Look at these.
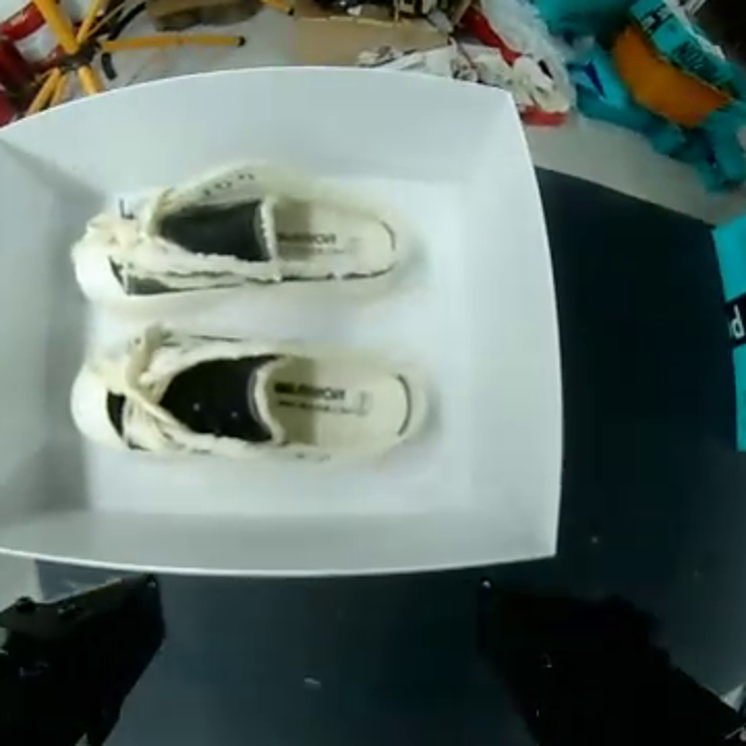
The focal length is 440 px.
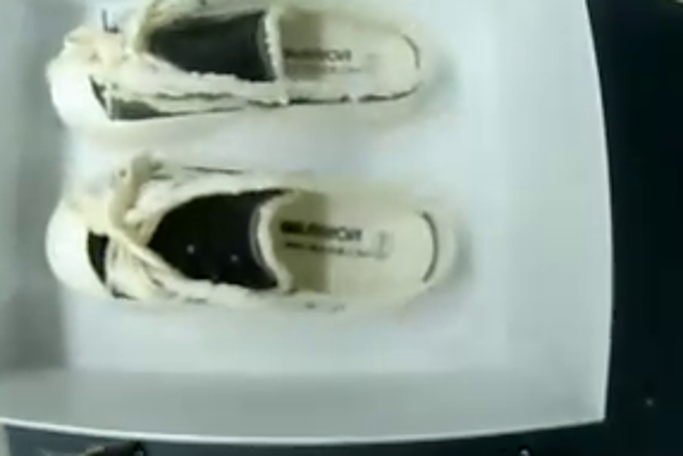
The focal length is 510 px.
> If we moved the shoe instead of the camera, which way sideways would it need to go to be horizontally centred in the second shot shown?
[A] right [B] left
A
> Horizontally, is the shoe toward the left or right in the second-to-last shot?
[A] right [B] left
B
